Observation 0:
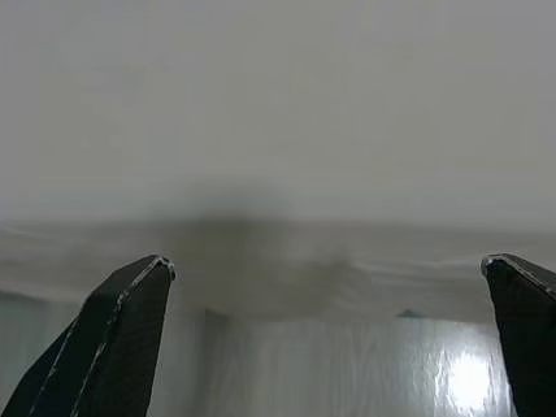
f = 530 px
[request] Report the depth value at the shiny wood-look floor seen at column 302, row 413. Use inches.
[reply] 27.8in.
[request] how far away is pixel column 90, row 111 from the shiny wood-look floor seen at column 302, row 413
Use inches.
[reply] 20.3in.
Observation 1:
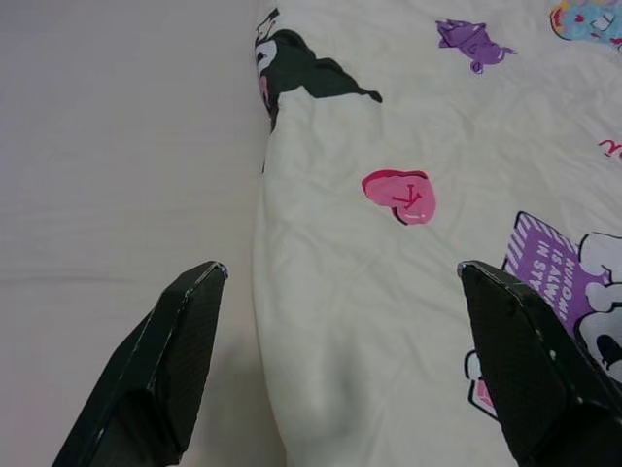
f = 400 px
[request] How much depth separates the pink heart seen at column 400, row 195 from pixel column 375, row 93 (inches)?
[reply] 3.4in.
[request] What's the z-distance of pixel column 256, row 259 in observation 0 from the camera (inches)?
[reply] 13.4in.
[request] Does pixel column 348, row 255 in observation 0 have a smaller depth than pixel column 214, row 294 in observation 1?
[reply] No.
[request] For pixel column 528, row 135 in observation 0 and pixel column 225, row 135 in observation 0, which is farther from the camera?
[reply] Pixel column 225, row 135 in observation 0.
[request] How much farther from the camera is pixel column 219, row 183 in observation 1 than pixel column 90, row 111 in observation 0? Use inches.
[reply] 2.7in.
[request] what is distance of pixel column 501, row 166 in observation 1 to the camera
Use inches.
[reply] 15.7in.
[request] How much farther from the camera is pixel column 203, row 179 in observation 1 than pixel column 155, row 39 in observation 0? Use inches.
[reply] 3.1in.
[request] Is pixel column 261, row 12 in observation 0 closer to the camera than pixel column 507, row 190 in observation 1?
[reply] Yes.
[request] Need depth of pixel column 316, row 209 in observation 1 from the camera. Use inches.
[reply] 13.9in.
